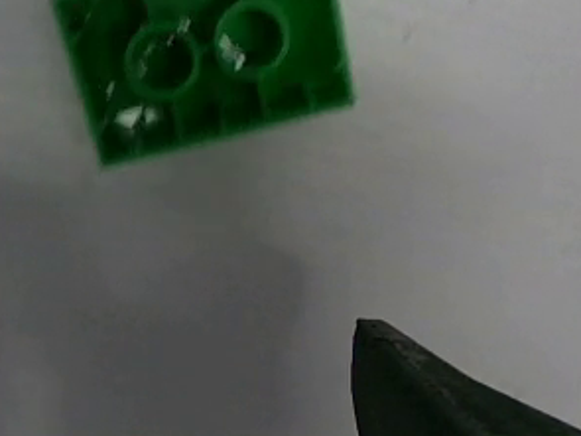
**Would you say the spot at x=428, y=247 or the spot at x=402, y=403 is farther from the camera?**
I think the spot at x=428, y=247.

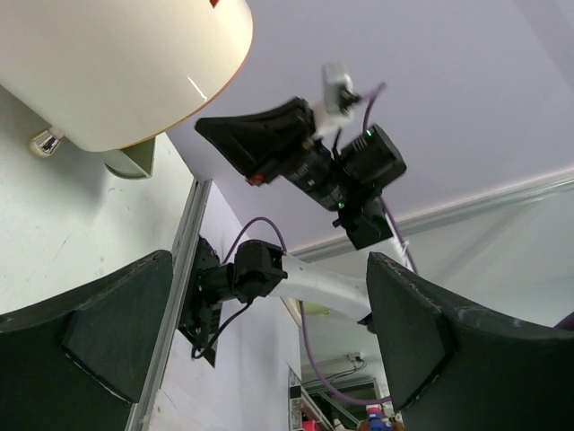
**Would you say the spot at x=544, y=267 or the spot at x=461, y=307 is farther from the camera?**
I think the spot at x=544, y=267.

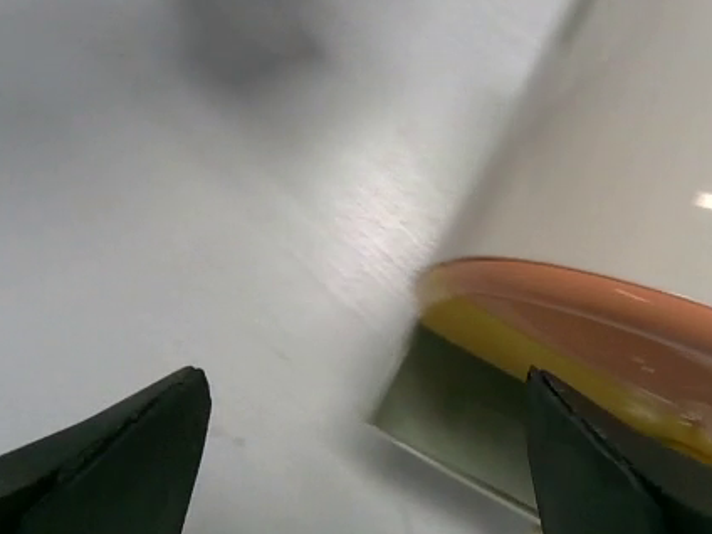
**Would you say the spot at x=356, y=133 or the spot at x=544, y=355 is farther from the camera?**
I think the spot at x=356, y=133.

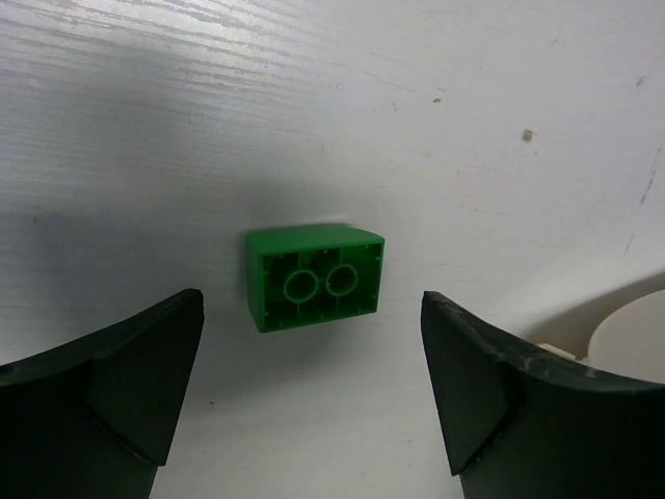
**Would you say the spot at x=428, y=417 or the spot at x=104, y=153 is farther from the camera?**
I think the spot at x=428, y=417.

